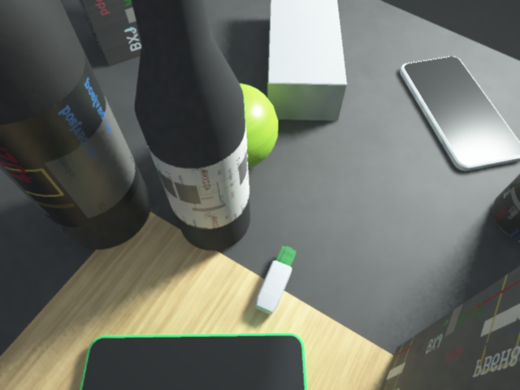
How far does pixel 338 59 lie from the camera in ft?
1.216

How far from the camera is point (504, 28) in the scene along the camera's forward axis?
1.546 m

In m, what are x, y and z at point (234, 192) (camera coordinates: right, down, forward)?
(-0.017, -0.001, 0.261)

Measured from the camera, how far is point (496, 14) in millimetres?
1595

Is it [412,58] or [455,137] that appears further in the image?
[412,58]

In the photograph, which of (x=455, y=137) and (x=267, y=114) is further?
(x=455, y=137)

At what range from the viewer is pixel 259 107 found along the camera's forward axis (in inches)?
12.50

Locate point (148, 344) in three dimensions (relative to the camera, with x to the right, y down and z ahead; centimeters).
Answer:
(-7.8, 10.4, 27.4)

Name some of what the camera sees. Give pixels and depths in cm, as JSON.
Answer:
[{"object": "phone", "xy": [461, 114], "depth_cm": 38.8}, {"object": "plug", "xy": [275, 281], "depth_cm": 29.4}]

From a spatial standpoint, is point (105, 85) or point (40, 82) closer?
point (40, 82)

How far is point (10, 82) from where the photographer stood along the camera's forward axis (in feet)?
0.581

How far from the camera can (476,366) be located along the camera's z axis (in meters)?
0.140

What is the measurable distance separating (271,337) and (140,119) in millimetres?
171

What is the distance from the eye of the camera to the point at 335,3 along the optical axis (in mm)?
416

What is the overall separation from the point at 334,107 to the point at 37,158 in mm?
260

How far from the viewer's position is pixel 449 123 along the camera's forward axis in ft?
1.254

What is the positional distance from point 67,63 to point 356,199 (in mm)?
245

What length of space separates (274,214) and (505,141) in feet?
0.753
